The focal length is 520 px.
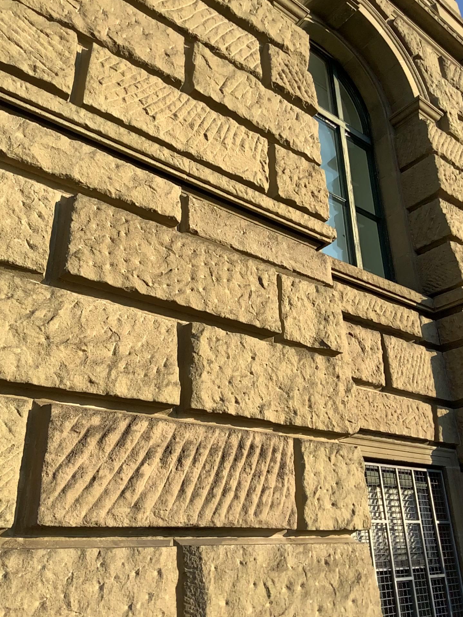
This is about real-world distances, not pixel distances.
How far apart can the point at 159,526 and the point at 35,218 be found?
4.65 ft

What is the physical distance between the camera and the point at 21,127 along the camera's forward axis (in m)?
2.37

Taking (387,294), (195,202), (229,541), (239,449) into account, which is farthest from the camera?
(387,294)

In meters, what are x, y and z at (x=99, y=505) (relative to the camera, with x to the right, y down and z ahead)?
(-0.49, 0.73, 1.92)

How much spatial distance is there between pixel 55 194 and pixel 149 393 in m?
1.01

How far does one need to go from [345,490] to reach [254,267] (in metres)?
1.31

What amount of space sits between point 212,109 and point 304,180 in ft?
2.67

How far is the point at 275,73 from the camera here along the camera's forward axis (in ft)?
12.9

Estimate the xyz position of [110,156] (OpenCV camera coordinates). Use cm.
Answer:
(-61, -78, 262)

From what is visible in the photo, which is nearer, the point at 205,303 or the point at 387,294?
the point at 205,303

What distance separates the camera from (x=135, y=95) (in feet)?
9.51

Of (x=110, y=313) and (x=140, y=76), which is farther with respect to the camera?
(x=140, y=76)

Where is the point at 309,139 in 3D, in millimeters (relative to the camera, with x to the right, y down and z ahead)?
(590, -1278, 3874)

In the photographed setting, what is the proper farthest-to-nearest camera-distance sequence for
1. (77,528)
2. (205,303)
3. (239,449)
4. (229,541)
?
1. (205,303)
2. (239,449)
3. (229,541)
4. (77,528)

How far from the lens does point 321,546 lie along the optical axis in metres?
2.51

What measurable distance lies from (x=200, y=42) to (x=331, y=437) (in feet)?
8.86

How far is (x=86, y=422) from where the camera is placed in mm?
2013

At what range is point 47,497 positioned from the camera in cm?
184

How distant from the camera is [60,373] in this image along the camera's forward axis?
2.03m

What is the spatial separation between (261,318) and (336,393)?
0.70 m

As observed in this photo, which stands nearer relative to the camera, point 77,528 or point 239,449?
point 77,528

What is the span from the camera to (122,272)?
2398mm

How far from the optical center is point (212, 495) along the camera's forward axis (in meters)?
2.23
